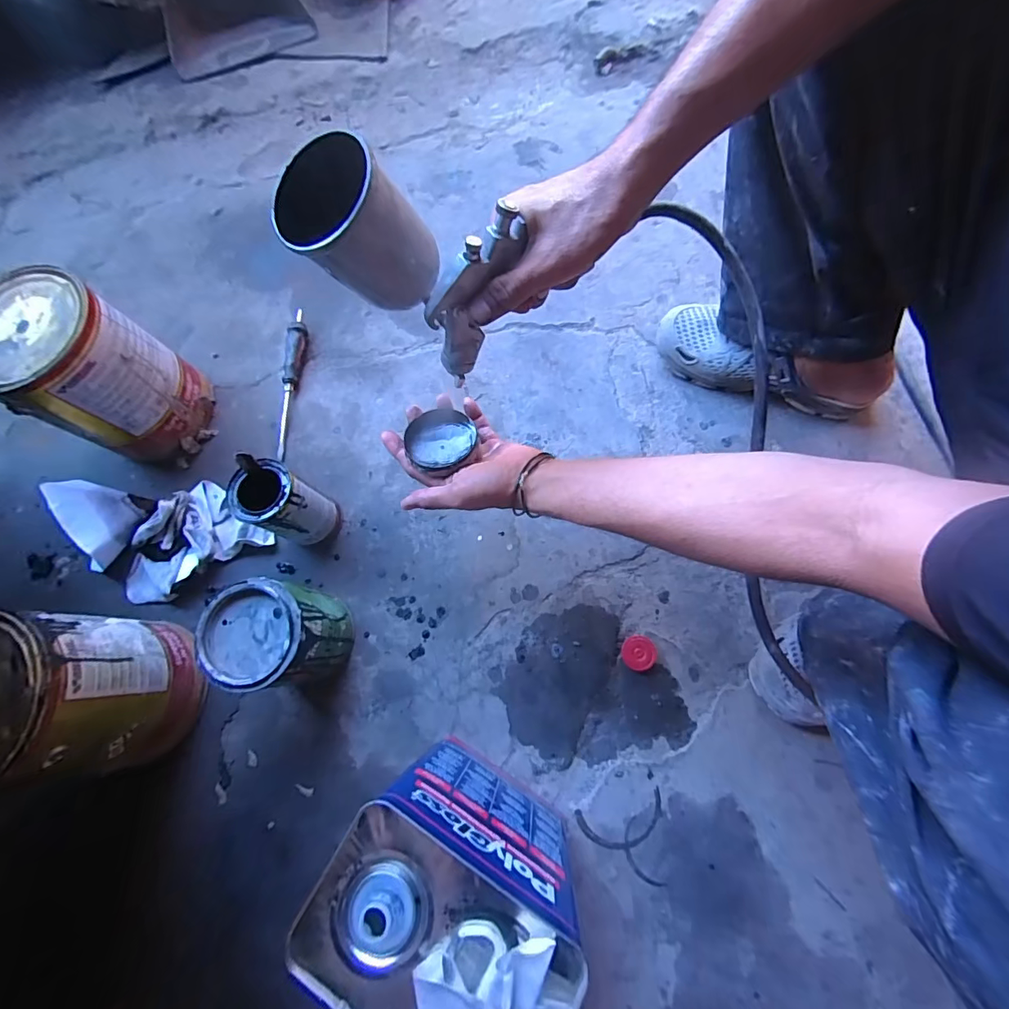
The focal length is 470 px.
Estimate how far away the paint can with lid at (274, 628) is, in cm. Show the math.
Opposite edges: (195, 635), (354, 635)
True span ≈ 17.7 cm
Apparent span = 354 - 195 = 159 px
Distance = focal length × true span / apparent span = 470 × 17.7 / 159 = 52.3 cm
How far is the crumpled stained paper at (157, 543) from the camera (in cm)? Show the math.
Opposite edges: (64, 533), (275, 536)
True span ≈ 27.6 cm
Apparent span = √((275 - 64)² + (536 - 533)²) = 211 px
Distance = focal length × true span / apparent span = 470 × 27.6 / 211 = 61.5 cm
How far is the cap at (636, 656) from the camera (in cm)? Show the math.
Opposite edges: (639, 634), (639, 673)
True span ≈ 4.5 cm
Apparent span = 673 - 634 = 39 px
Distance = focal length × true span / apparent span = 470 × 4.5 / 39 = 54.2 cm
